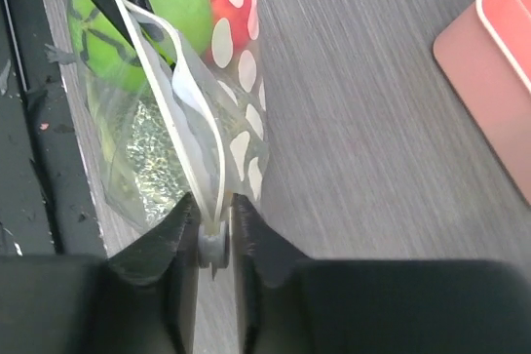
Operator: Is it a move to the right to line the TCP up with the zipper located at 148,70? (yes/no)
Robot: No
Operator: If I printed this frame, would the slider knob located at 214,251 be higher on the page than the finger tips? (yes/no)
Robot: No
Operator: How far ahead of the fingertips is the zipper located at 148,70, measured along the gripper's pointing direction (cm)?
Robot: 2.3 centimetres
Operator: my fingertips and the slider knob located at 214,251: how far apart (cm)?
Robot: 3.0 centimetres
